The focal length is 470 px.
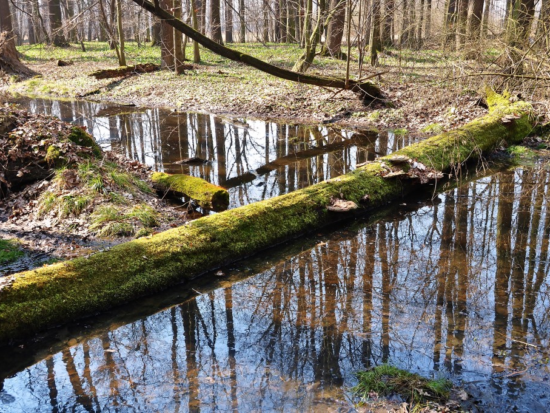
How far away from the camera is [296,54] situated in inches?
943

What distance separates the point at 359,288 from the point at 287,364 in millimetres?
1480

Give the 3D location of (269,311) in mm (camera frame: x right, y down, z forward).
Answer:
(-53, 1032, 4645)

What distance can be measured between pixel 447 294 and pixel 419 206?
283 cm

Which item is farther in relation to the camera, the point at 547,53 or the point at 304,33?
the point at 304,33

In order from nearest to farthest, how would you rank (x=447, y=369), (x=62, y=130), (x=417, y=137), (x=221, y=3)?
(x=447, y=369), (x=62, y=130), (x=417, y=137), (x=221, y=3)

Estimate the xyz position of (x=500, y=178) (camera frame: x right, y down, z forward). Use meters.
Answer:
(4.17, -0.51, 8.67)

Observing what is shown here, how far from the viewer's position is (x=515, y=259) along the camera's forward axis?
18.2ft

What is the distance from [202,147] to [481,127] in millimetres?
6359

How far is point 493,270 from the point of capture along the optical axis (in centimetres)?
528

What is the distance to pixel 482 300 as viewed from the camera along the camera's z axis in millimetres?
4675

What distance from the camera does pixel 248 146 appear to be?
37.8 feet

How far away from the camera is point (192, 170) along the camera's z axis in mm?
9626

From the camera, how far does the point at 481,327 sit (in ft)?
13.8

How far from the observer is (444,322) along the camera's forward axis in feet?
14.1

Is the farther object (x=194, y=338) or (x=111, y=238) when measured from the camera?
(x=111, y=238)

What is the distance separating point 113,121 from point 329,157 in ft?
25.6

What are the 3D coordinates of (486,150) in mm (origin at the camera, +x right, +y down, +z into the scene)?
(4451, -1180, 9855)

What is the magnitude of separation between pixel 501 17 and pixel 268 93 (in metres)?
7.99

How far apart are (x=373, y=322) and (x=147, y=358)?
6.67 ft

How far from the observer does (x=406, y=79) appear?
16.1 meters

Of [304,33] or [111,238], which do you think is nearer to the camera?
[111,238]

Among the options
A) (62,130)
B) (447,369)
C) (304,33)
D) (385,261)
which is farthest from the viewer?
(304,33)
